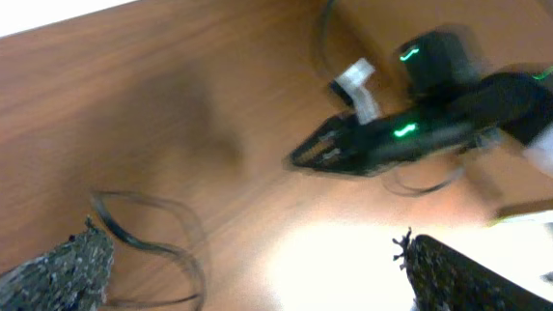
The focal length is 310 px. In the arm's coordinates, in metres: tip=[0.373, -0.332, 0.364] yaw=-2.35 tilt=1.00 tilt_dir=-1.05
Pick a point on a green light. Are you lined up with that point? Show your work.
Green light: pixel (399, 132)
Going straight down, the gripper lands at: (150, 289)
Error right in the image ≈ 0.205 m
Error up in the image ≈ 0.146 m
Image right, in the arm's axes = (cos(yaw), sin(yaw)) = (cos(-2.35), sin(-2.35)) = (-0.703, -0.711)
Image up, in the arm's axes = (-sin(yaw), cos(yaw)) = (0.711, -0.703)
Move = error right × image right + error up × image up = 0.205 × (-0.703, -0.711) + 0.146 × (0.711, -0.703) = (-0.040, -0.248) m
Target = tip + move = (0.373, -0.332) + (-0.040, -0.248) = (0.333, -0.580) m
Distance to move = √((-0.040)² + (-0.248)²) = 0.251 m
Lined up (within 0.02 m)? 0.251 ≥ 0.02, so no
